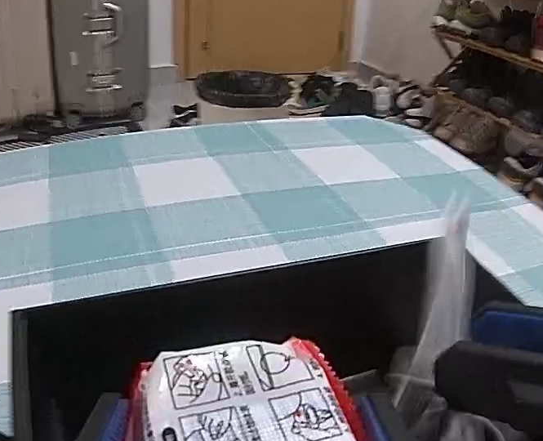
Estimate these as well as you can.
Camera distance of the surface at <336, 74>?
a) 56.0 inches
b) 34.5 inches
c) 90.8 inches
c
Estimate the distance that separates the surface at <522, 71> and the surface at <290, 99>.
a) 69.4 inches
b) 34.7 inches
b
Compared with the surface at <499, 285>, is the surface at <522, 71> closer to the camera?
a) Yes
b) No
b
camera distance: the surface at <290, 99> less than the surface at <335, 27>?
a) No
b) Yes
b
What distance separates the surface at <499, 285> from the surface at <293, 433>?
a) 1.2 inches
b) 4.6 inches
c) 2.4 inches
b
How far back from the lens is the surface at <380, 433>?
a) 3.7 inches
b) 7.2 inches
a
